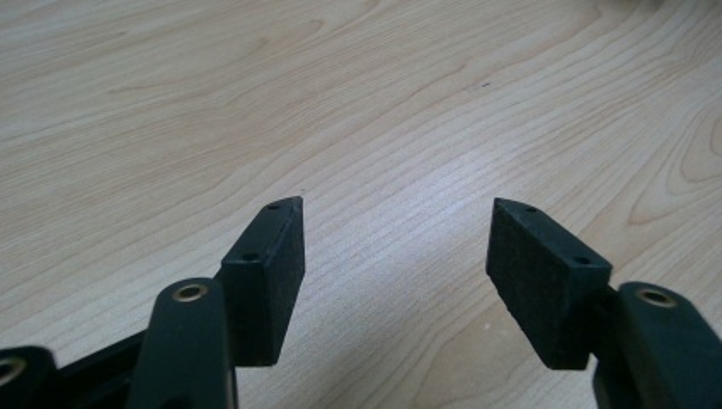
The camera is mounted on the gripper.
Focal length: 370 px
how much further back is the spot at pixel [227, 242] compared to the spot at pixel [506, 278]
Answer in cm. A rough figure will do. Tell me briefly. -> Estimated 7 centimeters.
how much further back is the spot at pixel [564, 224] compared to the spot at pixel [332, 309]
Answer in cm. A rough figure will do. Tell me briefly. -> Estimated 2 centimeters.
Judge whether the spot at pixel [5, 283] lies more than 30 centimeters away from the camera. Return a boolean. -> false
